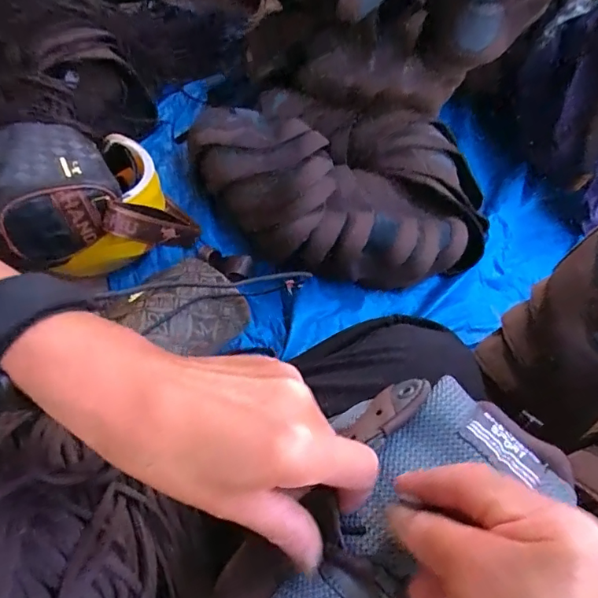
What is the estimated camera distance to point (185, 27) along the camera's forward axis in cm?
112.9

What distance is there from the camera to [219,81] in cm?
109.3

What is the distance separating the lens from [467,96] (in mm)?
972

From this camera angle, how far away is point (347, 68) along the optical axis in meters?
0.810

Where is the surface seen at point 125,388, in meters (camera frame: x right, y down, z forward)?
(-0.065, 0.034, 0.186)

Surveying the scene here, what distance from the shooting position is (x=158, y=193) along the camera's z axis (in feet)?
2.506

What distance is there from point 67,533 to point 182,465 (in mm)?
116

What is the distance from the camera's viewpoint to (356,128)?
864 mm

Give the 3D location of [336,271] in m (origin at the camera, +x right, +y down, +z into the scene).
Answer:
(0.058, -0.042, 0.768)

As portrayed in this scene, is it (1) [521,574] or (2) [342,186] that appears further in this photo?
(2) [342,186]

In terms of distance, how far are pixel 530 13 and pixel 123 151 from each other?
0.643 meters

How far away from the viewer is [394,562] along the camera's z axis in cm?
21.5

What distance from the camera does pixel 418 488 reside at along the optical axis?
7.96 inches

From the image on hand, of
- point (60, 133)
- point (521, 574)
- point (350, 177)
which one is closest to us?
point (521, 574)

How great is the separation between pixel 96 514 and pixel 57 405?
110 millimetres

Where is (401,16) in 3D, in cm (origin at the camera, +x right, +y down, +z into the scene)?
(15.7, -43.3, 75.5)

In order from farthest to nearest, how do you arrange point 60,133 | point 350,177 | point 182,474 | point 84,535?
point 350,177 > point 60,133 > point 84,535 > point 182,474

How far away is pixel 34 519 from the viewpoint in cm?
24.5

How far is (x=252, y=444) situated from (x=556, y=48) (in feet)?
3.306

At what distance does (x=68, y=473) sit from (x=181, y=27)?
3.719 feet

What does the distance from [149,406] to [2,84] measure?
1027mm

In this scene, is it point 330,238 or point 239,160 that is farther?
point 239,160

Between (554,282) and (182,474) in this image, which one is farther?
(554,282)
